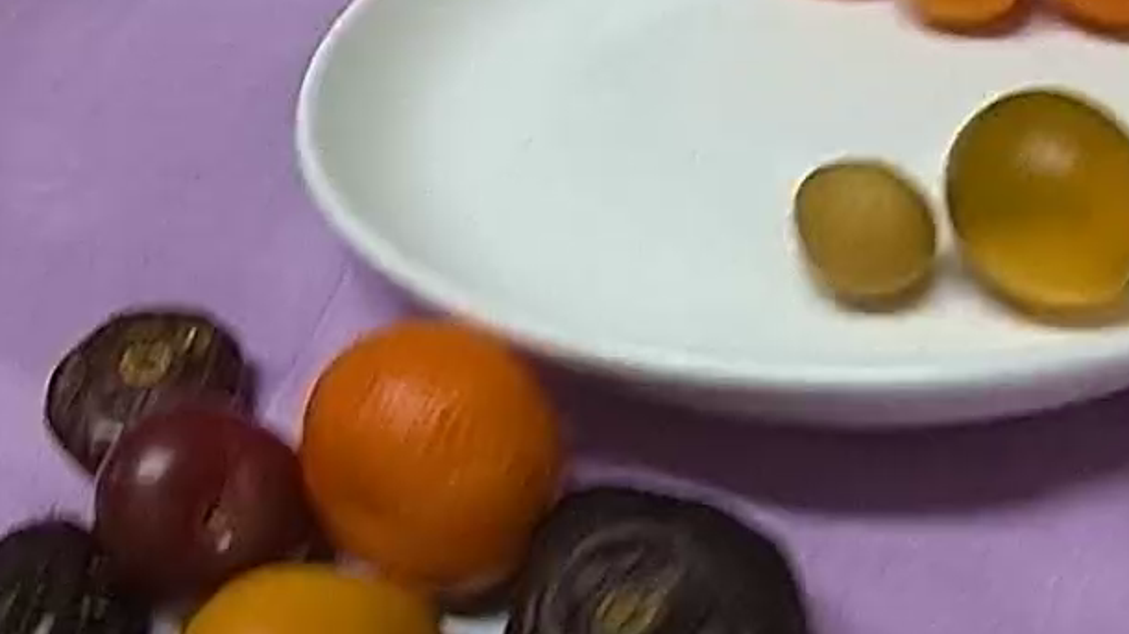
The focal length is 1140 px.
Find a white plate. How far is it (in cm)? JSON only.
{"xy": [542, 130], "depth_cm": 27.4}
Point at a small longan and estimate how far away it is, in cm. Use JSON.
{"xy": [865, 235], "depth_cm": 19.2}
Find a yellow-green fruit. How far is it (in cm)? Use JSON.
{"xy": [1054, 204], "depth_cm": 17.4}
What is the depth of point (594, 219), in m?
0.244
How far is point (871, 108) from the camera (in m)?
0.255
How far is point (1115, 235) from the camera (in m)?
0.172
